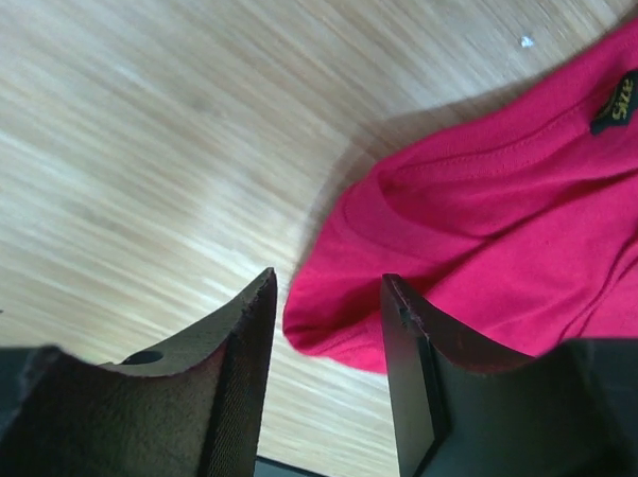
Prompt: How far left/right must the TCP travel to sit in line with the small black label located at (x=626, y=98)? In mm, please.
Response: Best guess: 89 millimetres right.

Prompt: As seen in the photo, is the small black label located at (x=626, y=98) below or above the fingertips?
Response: The small black label located at (x=626, y=98) appears above the fingertips in the photo.

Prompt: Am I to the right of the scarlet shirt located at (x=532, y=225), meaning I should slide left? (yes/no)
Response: No.

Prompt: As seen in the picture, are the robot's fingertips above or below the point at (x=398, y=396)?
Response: In the picture, the robot's fingertips are above the point at (x=398, y=396).

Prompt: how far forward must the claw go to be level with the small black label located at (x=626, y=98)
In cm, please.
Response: Looks like 2.7 centimetres.

